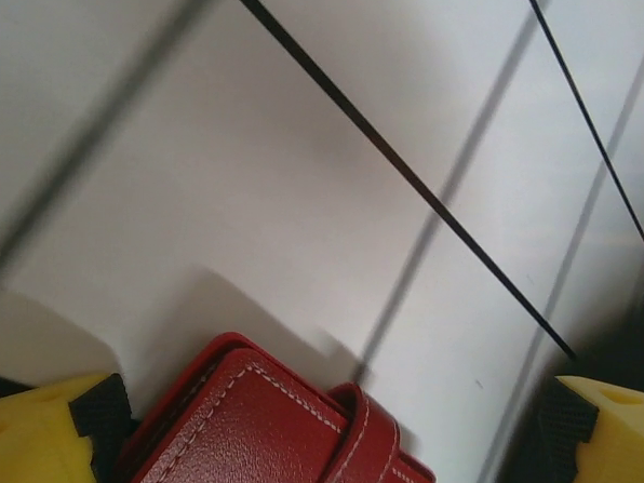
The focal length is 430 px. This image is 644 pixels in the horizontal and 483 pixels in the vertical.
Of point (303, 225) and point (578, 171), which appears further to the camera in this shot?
point (578, 171)

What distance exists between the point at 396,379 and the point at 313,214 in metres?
0.068

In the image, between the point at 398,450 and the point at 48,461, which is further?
the point at 398,450

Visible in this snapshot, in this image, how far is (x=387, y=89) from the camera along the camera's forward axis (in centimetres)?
13.2

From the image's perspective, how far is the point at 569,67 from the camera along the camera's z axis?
0.196m

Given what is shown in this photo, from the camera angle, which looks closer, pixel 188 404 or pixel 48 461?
pixel 48 461

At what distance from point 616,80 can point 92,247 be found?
10.38 inches

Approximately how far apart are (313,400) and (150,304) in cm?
4.5

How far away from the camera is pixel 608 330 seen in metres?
0.254

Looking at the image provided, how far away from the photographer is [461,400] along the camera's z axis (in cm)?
17.2

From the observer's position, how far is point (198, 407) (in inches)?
3.56

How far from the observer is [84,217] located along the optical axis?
0.089m

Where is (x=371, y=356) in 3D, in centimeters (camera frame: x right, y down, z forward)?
(1.6, 3.8, 14.0)

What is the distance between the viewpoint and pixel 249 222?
11.0 cm

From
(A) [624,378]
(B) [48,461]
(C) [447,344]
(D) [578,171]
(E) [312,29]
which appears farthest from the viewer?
(A) [624,378]

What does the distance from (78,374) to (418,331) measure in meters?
0.106

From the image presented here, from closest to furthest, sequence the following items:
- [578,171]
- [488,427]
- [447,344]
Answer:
[447,344]
[488,427]
[578,171]

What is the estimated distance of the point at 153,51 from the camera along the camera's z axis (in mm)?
93

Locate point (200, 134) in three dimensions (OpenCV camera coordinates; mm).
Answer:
(-29, -25, 101)

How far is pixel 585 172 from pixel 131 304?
22.0 cm

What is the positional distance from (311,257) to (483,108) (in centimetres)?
9.4

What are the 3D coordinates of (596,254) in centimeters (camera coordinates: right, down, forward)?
(15.3, 0.7, 23.3)

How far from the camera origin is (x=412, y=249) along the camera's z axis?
146 millimetres
